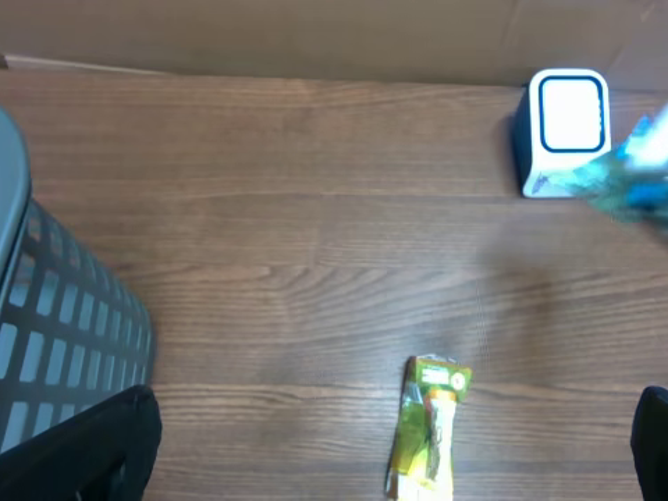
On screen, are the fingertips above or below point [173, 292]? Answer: below
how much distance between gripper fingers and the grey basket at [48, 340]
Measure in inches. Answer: 10.1 inches
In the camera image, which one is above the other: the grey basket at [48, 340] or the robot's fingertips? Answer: the grey basket at [48, 340]
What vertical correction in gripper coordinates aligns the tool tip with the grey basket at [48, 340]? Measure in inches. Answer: down by 3.4 inches
